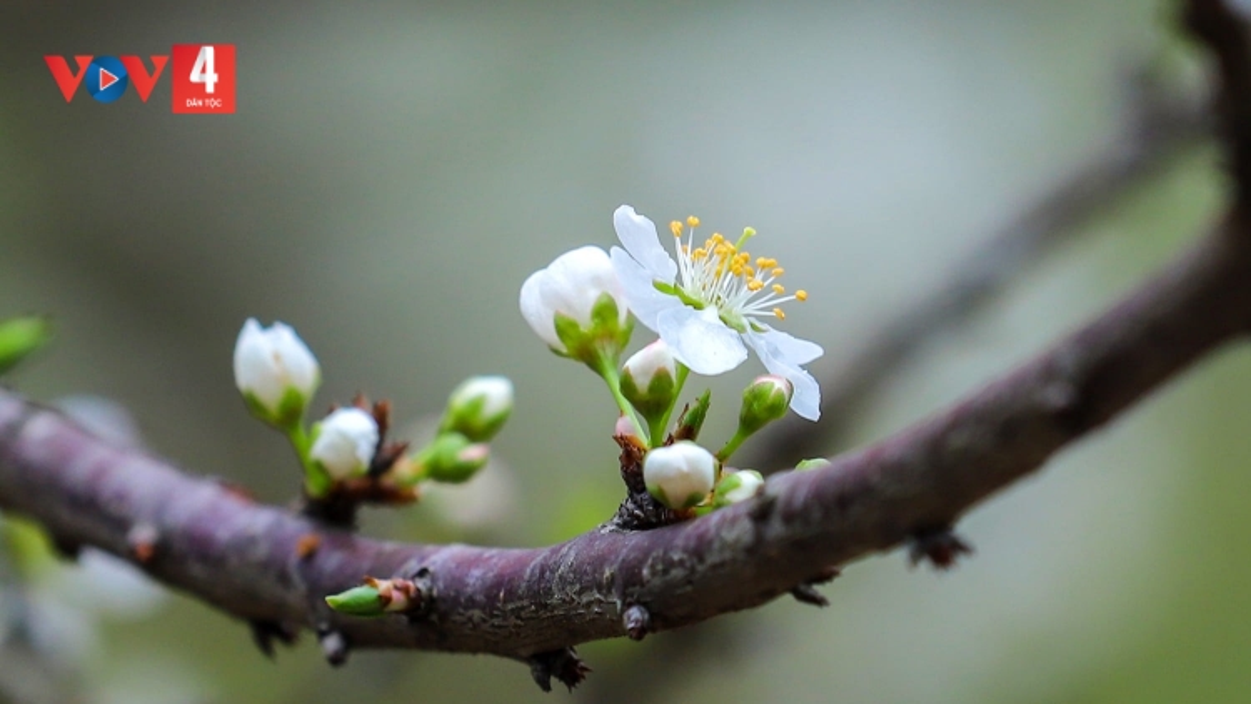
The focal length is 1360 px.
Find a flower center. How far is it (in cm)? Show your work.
Position in the image: (728, 277)
Endpoints: (669, 229), (784, 312)
Apparent span = √((784 − 669)² + (312 − 229)²) = 142 px
Physical span ≈ 1.2 cm
Depth = focal length × physical span ÷ apparent span = 1360 × 1.2 ÷ 142 = 11.5 cm
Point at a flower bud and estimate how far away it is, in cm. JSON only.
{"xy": [577, 306], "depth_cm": 10.5}
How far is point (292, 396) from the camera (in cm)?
12.1
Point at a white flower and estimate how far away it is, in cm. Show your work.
Position in the image: (713, 302)
Endpoints: (612, 221), (819, 389)
Apparent span = √((819 − 612)² + (389 − 221)²) = 267 px
Physical span ≈ 2.0 cm
Depth = focal length × physical span ÷ apparent span = 1360 × 2.0 ÷ 267 = 10.2 cm
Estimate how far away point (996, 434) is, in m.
0.073
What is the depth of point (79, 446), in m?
0.141
